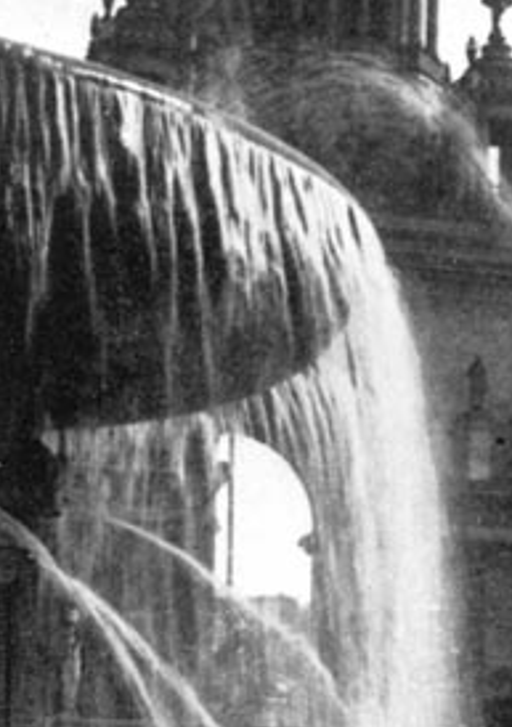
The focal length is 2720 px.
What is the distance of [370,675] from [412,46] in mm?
21020

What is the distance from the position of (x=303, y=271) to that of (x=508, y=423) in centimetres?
5028

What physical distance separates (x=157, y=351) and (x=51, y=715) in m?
2.32

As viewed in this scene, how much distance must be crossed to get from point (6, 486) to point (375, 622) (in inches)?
1493

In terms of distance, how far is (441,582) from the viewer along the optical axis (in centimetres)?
5970

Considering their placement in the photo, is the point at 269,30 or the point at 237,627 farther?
the point at 269,30

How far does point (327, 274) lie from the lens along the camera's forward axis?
11.7 meters

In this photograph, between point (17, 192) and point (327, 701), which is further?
point (327, 701)

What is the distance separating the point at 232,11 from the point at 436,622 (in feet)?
49.5

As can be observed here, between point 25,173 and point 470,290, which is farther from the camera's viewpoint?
point 470,290

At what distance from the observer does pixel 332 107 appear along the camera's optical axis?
203 feet

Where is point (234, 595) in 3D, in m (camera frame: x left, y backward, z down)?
(0.37, -47.78, 4.06)

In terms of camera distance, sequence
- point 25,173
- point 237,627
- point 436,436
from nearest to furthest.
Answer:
point 25,173 < point 237,627 < point 436,436

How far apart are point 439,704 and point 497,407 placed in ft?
29.6

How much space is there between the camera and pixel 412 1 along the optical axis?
66.0 metres

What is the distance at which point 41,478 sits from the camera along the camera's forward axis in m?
12.1

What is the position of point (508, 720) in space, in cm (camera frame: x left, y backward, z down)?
(-507, -5471, 718)

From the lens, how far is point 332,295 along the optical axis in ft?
38.9

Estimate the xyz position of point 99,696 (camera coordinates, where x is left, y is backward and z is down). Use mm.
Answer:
(2503, -43822, 5332)

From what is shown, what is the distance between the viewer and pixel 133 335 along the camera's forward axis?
11.5 meters

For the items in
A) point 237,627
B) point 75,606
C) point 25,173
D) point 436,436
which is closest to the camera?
point 25,173

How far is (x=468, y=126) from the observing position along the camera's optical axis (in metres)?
64.5

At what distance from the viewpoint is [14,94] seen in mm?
9928
